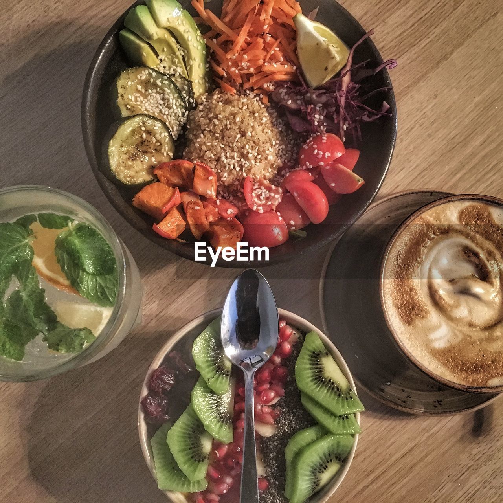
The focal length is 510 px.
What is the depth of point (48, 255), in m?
0.28
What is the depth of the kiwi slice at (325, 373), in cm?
31.2
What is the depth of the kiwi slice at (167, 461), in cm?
30.8
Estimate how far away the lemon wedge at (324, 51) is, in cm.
31.5
